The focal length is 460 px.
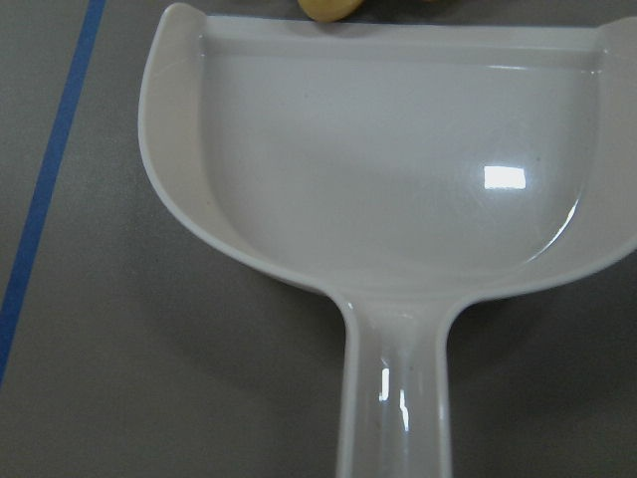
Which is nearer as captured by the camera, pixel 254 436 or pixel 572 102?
pixel 254 436

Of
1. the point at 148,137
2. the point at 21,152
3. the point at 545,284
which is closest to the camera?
the point at 545,284

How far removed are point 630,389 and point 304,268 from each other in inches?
5.86

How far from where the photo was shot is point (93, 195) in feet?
0.77

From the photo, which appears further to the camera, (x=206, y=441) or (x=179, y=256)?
(x=179, y=256)

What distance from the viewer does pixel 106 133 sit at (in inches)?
9.67

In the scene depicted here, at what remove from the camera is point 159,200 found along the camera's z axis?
233 mm

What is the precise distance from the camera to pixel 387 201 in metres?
0.22

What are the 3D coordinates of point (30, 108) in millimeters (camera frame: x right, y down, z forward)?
(-159, -73, 253)

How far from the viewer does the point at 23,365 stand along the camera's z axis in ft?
0.70

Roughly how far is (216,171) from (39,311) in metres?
0.11

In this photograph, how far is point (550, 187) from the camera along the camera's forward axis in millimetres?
221

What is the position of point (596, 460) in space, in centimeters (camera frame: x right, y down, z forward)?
(11.3, 8.9, 18.8)

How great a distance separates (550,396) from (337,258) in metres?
0.11

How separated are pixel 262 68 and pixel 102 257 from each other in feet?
0.42

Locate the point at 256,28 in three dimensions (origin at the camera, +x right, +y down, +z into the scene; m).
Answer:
(-0.034, -0.116, 0.252)

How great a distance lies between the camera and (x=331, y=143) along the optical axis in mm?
234

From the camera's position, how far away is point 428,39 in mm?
247

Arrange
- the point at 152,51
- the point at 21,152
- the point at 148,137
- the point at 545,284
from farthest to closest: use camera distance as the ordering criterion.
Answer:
1. the point at 21,152
2. the point at 152,51
3. the point at 148,137
4. the point at 545,284

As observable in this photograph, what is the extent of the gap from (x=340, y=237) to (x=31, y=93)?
0.629 ft

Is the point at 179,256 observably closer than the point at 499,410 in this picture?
No

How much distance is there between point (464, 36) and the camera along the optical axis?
0.25 metres

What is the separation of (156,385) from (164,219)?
7.9 cm
